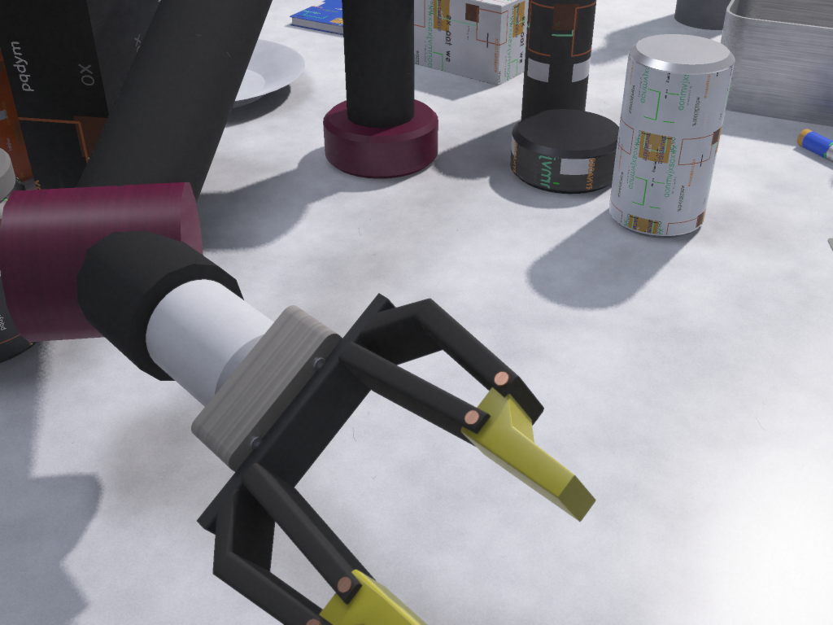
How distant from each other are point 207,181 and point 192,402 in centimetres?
26.5

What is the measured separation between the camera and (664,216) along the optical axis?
63.2 cm

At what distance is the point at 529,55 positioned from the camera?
2.492 ft

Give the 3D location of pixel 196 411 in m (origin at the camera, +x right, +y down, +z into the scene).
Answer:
(-0.116, 0.052, 0.496)

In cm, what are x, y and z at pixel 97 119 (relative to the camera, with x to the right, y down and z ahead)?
(-19.7, -11.9, 58.3)

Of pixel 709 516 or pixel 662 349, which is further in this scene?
pixel 662 349

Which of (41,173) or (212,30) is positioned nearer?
(212,30)

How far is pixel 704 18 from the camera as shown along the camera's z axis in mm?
1010

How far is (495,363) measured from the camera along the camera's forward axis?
0.294 m

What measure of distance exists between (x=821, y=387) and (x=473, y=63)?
1.618ft

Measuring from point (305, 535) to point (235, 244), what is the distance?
37.7 cm

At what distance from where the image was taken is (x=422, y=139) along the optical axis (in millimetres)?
714

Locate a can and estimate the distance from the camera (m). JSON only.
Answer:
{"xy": [669, 133], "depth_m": 0.599}

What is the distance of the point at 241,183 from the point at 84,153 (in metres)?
0.140

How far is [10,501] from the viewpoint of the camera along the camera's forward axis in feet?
1.453

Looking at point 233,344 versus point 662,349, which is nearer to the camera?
point 233,344

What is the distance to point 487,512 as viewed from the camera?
1.433 feet

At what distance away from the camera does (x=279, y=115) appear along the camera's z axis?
2.705ft
